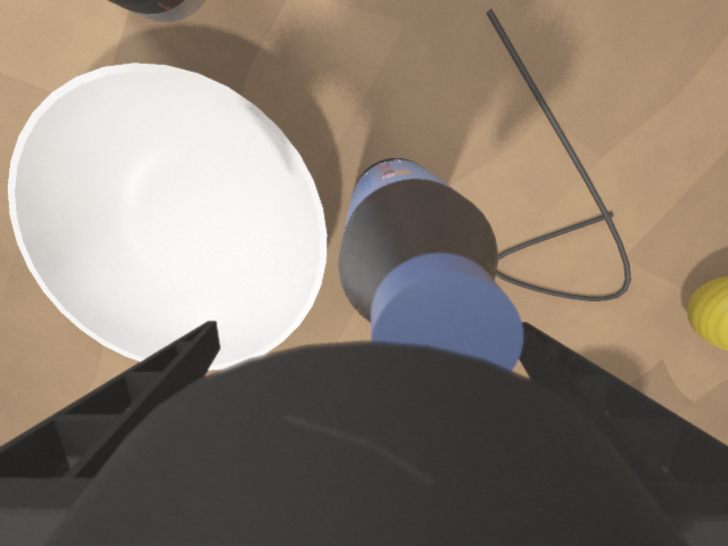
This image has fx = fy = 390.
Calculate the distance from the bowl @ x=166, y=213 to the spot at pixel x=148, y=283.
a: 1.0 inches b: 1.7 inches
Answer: b
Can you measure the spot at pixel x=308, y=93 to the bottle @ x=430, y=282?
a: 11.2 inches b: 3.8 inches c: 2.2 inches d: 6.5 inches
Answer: d
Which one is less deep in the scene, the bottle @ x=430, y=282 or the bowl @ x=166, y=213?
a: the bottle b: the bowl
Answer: a
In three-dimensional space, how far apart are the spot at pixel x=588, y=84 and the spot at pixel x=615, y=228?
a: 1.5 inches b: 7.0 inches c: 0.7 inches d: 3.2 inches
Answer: d
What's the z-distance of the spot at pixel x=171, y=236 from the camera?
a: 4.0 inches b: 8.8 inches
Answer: b
